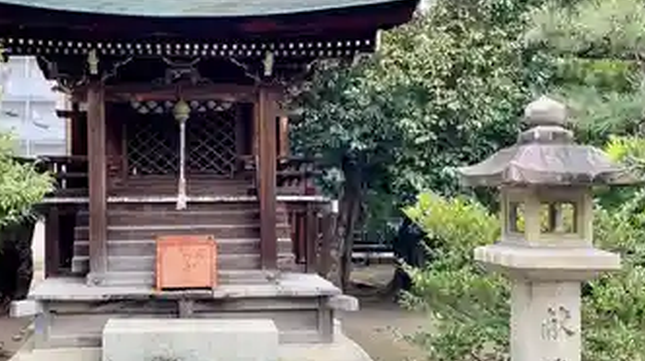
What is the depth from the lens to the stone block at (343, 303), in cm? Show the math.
Edge pixels: (328, 303), (359, 303)
Actual size parallel to the image plane: about 29.1 cm
Size in pixels = 359 - 328 = 31 px
Focal length: about 750 px
Depth = focal length * actual size / size in pixels = 750 * 29.1 / 31 = 704.0 cm
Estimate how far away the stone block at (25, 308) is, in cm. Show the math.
Edge pixels: (9, 308), (40, 307)
Actual size parallel to the image plane: about 29.2 cm
Size in pixels = sqrt((40 - 9)^2 + (308 - 307)^2) = 31 px
Depth = focal length * actual size / size in pixels = 750 * 29.2 / 31 = 706.5 cm
